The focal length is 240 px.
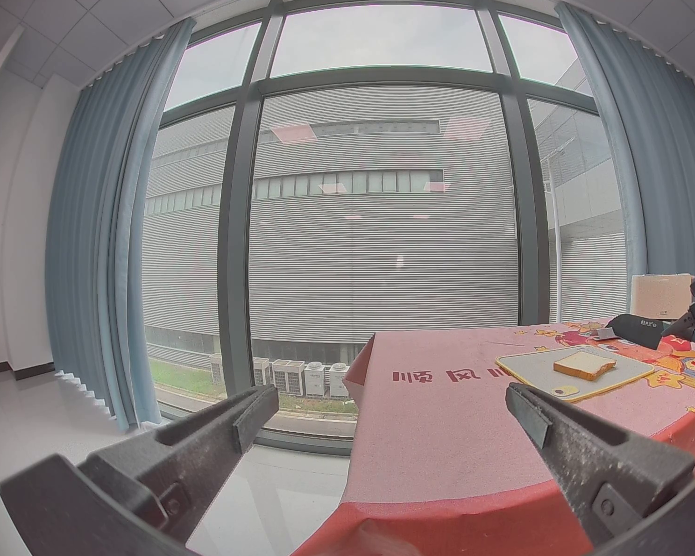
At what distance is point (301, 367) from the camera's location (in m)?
1.249

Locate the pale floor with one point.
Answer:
(29, 417)

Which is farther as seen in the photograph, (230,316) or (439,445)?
(230,316)

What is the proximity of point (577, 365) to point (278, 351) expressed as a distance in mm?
1261

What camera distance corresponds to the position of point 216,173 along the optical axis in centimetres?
125.2

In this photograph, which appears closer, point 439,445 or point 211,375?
point 439,445

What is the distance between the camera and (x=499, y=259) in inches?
41.25

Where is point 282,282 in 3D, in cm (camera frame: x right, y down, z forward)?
(-33.4, 2.3, 125.2)

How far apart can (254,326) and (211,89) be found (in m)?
1.528

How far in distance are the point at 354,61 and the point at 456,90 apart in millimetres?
638

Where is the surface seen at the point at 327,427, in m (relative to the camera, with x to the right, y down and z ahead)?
(-0.129, 0.822, 1.232)

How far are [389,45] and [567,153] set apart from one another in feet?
4.124

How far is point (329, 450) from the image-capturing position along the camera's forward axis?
115.0 cm

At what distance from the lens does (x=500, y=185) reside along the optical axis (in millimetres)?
1036

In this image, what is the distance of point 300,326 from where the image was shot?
1241mm

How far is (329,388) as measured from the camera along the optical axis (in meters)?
1.225

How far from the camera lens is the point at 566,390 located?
0.240m
